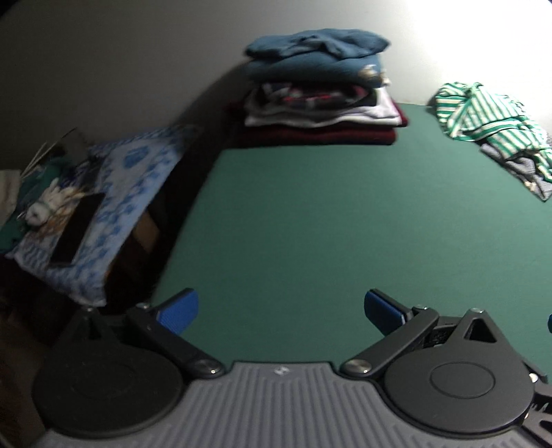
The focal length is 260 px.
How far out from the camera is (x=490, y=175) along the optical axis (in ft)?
1.08

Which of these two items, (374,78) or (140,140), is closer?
(374,78)

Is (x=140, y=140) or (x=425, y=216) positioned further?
(x=140, y=140)

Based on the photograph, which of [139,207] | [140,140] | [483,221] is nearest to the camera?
[483,221]

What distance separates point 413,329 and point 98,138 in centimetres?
91.2

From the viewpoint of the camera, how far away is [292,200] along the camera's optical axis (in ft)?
1.06

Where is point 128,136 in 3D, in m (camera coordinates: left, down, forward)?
(0.468, -0.275, 0.631)

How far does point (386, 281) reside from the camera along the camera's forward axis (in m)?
0.24

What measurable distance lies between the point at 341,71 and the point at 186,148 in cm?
35.6

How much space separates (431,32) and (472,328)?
2.014 ft

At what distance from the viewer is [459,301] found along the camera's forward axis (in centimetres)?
20.9

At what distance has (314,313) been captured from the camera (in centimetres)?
22.4

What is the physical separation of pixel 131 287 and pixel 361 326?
17.92 inches

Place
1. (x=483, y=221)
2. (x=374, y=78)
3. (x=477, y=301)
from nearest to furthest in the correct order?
(x=477, y=301)
(x=483, y=221)
(x=374, y=78)

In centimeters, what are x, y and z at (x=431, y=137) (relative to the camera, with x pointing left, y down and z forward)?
(-27.7, -17.2, 40.7)

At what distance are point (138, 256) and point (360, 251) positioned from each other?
44.5 cm

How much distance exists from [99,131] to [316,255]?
0.79m

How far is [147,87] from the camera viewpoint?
52.3cm

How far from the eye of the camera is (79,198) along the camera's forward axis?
0.42 metres

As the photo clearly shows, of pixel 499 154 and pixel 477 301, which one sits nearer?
pixel 477 301

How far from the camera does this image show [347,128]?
383mm

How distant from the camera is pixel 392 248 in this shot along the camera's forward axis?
26.2 centimetres

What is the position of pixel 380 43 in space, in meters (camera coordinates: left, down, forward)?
(-0.148, -0.287, 0.302)
